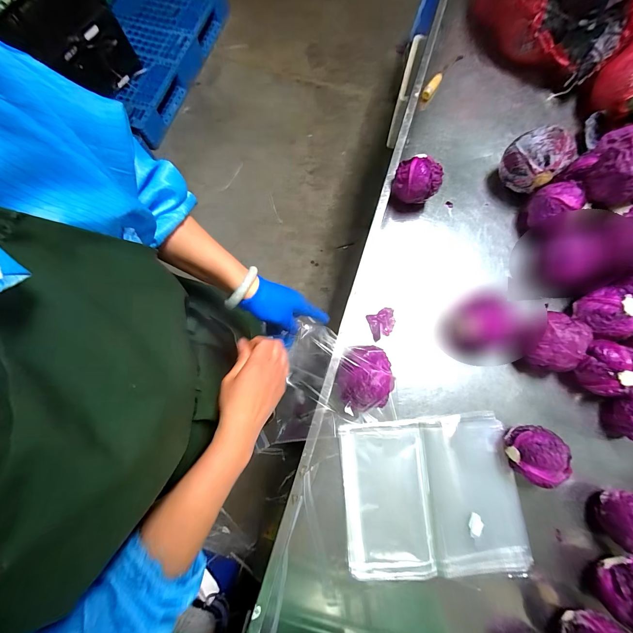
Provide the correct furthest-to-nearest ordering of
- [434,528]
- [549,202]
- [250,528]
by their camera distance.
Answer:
1. [250,528]
2. [549,202]
3. [434,528]

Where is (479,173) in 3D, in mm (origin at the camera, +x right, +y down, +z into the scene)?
(416, -365, 731)

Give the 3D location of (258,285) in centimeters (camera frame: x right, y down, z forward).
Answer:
(-8.0, -4.3, 39.3)

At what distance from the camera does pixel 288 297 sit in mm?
422

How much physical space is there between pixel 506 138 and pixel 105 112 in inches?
35.30

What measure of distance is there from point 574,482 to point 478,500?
20.2 centimetres

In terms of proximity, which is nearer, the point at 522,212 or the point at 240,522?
the point at 522,212

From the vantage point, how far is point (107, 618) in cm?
24.8

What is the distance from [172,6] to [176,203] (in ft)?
6.809

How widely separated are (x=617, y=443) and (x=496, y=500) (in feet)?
0.915

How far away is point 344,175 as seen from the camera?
1.563m

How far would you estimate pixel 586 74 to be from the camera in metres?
0.700

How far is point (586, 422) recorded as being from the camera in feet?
1.958

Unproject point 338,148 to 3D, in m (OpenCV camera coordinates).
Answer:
(0.123, -0.934, 1.590)

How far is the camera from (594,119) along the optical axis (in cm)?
70.3

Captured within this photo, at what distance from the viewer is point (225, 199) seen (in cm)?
156.2

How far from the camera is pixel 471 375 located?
0.631 meters

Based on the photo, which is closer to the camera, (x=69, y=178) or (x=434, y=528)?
(x=69, y=178)

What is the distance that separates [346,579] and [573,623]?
1.523 feet

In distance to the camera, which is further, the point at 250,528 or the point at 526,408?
the point at 250,528

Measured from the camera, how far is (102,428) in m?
0.186

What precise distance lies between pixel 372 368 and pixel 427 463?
0.805ft

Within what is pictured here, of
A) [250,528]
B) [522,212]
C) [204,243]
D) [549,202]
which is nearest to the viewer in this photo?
[204,243]
